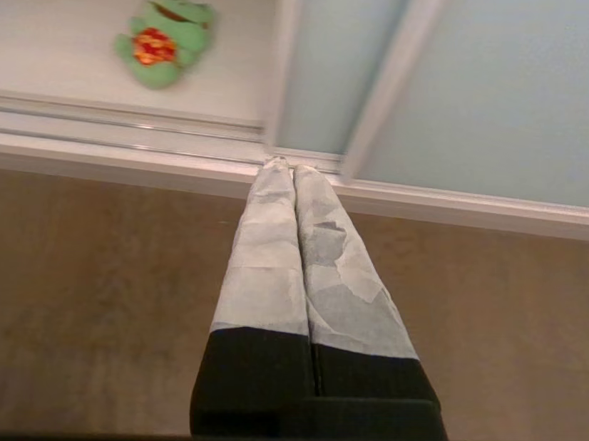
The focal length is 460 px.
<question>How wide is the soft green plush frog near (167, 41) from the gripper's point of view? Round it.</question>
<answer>16 centimetres</answer>
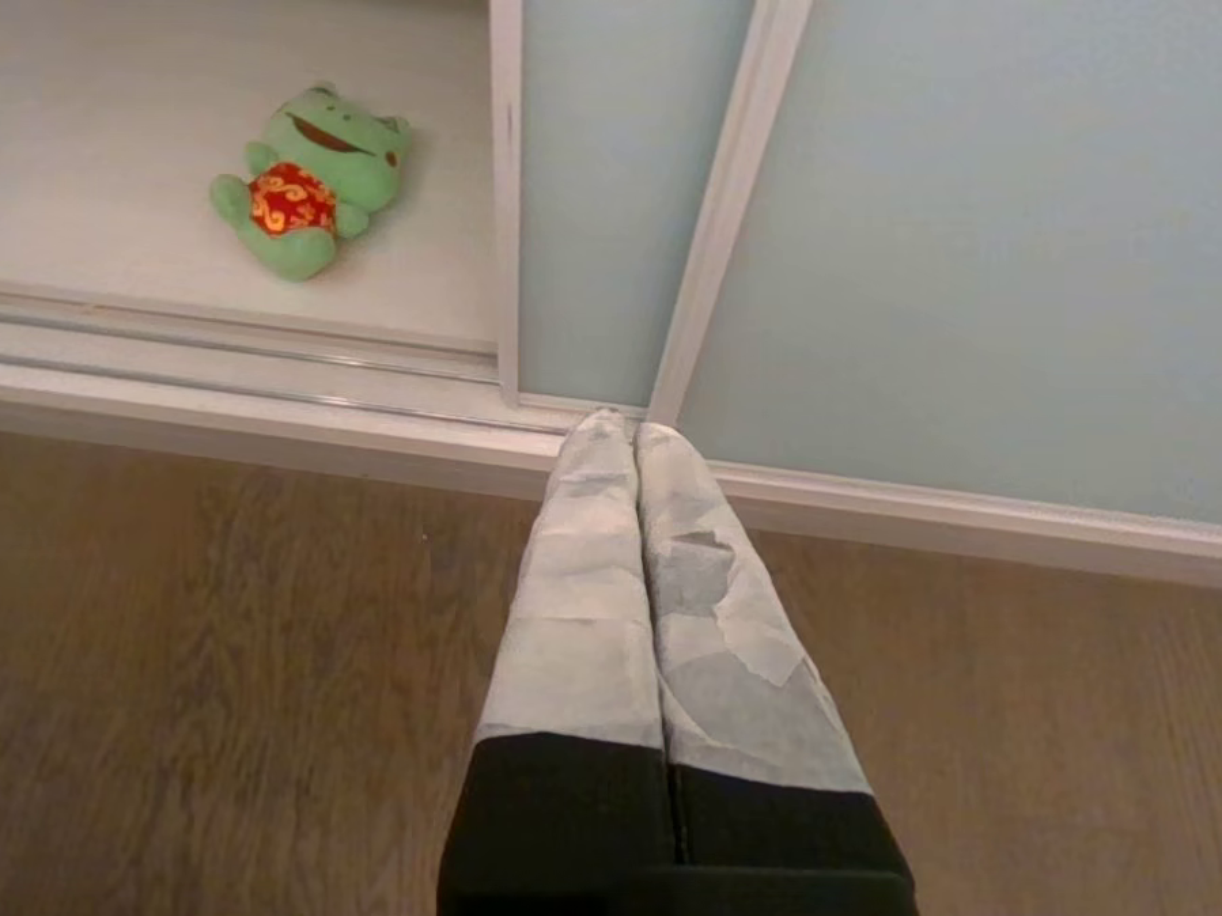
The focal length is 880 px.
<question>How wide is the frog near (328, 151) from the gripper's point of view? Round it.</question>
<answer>16 centimetres</answer>
